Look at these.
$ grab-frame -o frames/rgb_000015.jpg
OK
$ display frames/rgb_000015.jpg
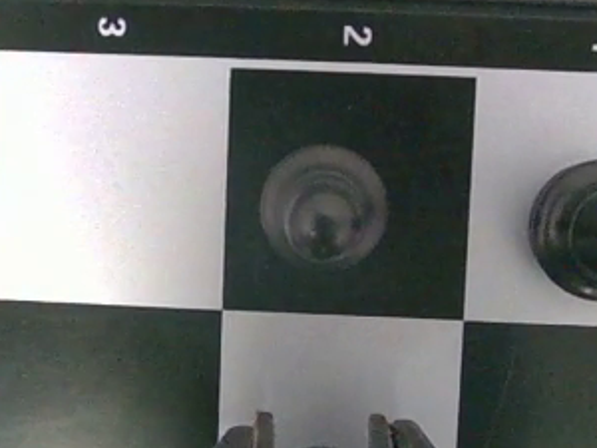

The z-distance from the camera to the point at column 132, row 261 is 102 mm.
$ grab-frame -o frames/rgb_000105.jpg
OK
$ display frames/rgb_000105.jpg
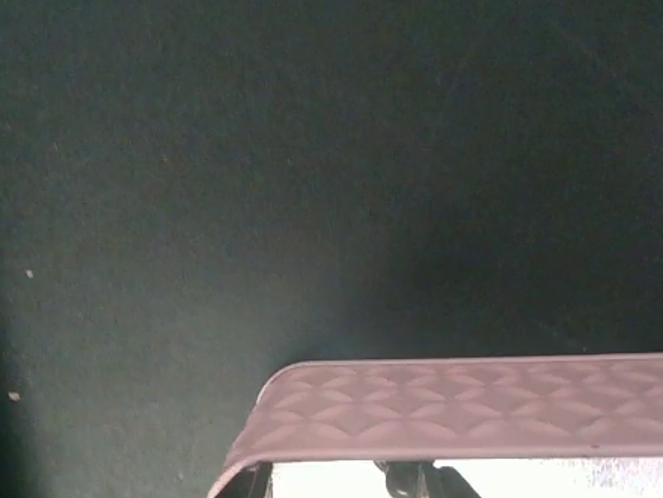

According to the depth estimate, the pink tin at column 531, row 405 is 100 mm from the camera.
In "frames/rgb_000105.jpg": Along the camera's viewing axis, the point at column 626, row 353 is 133 mm out.
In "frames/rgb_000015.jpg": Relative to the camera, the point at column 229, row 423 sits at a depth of 104 mm.
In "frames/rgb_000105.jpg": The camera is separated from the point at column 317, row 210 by 135 mm.
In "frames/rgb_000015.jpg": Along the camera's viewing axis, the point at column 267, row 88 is 99 mm out.
